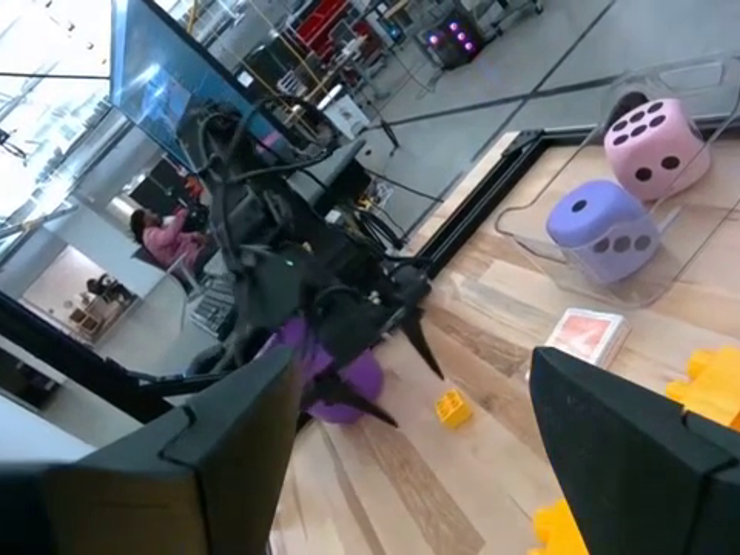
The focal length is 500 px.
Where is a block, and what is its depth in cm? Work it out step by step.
Location: (655, 148)
Edge pixels: (635, 110), (676, 191)
Size in the image = √((676 − 635)² + (191 − 110)²) = 91 px
Physical size ≈ 10.3 cm
Depth = focal length × physical size ÷ size in the image = 500 × 10.3 ÷ 91 = 56.6 cm
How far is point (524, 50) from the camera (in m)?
4.04
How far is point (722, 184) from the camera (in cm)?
51.1
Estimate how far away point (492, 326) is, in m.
0.63
